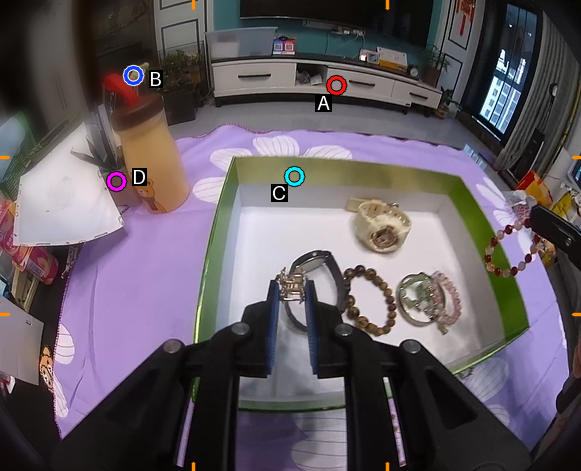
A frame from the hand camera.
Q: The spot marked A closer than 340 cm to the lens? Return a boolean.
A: True
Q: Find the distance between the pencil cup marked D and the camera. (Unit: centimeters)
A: 21.2
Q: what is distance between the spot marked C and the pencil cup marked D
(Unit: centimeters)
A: 22.3
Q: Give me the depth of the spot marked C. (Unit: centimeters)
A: 22.5
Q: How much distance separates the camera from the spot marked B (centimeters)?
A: 16.2
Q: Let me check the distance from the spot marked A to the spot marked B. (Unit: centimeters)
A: 167.6
